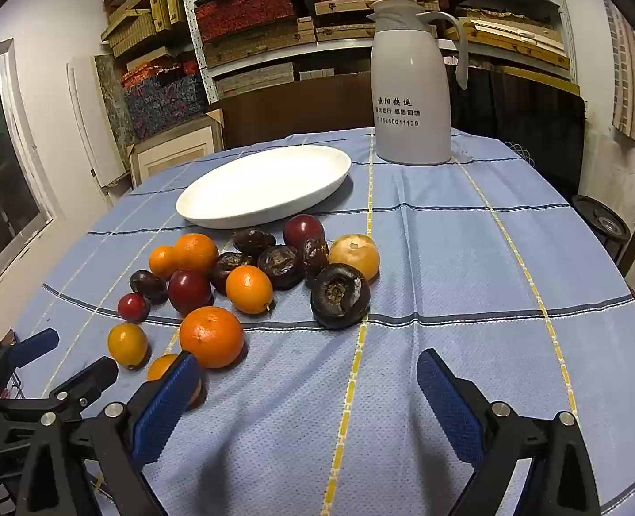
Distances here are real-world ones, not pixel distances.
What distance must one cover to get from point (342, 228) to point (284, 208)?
65 millimetres

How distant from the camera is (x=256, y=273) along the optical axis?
207 millimetres

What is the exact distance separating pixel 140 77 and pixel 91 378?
1754 millimetres

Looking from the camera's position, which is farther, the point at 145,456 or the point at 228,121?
the point at 228,121

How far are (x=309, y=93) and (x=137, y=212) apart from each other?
929 millimetres

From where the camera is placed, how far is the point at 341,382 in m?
0.156

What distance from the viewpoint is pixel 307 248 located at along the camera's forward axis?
0.691ft

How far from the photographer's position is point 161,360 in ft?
0.489

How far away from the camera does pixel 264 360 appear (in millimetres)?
179

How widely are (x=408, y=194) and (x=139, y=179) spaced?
153.5 centimetres

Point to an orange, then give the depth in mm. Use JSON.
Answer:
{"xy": [211, 336], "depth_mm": 160}

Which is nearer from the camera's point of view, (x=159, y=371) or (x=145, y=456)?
(x=145, y=456)

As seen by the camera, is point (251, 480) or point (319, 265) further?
point (319, 265)

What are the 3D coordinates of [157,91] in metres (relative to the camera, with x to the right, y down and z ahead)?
(-0.891, -0.969, 1.136)

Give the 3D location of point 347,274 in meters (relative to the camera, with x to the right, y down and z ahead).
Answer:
(0.021, 0.011, 0.189)

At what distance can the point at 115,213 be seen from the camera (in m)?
0.500

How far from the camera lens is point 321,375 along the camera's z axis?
16.2 centimetres

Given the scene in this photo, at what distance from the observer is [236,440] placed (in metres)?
0.131
